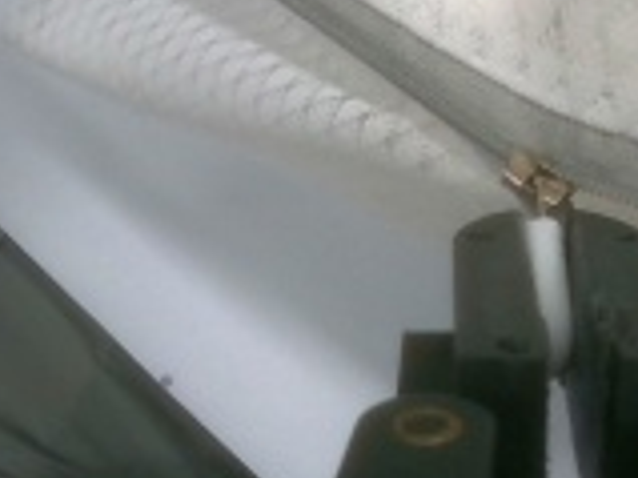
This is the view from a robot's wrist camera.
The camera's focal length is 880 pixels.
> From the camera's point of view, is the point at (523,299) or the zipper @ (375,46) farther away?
the zipper @ (375,46)
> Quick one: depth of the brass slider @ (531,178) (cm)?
10.1 cm
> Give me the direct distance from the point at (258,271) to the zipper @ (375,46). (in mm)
148 mm
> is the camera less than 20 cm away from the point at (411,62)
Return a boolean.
true
